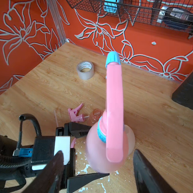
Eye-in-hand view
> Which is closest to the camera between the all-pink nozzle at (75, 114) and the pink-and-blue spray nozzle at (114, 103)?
pink-and-blue spray nozzle
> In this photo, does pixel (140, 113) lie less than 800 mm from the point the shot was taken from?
yes
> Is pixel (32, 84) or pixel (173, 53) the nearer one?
pixel (173, 53)
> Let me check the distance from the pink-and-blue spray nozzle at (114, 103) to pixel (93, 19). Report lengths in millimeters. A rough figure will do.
649
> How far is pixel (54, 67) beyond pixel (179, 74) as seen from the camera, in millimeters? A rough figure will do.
130
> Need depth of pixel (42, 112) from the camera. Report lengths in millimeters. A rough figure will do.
506
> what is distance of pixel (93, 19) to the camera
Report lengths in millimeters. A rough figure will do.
595
